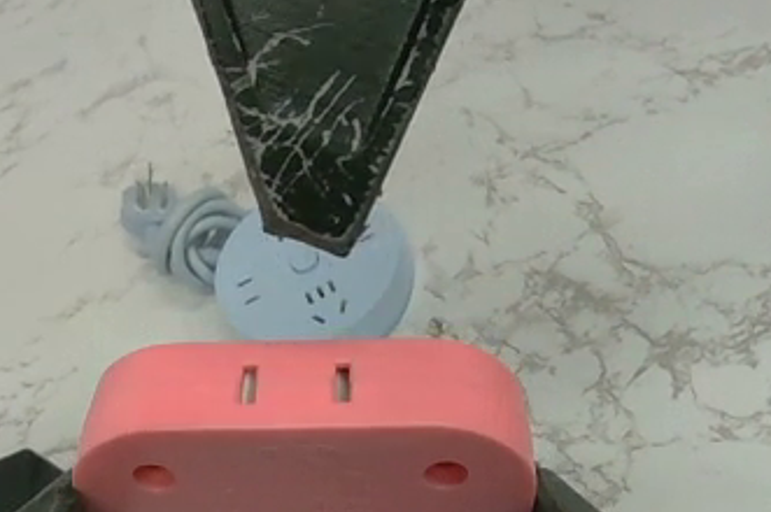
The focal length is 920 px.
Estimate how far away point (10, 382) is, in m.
0.551
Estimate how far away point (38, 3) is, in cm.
75.7
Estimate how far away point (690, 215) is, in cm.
43.5
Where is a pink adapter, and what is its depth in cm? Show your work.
Position in the image: (292, 482)
Endpoints: (80, 491), (534, 481)
Size in the image = √((534 - 80)² + (491 - 481)²) = 454 px
Physical size ≈ 6.3 cm
Distance = focal length · physical size / size in the image = 920 · 6.3 / 454 = 12.8 cm
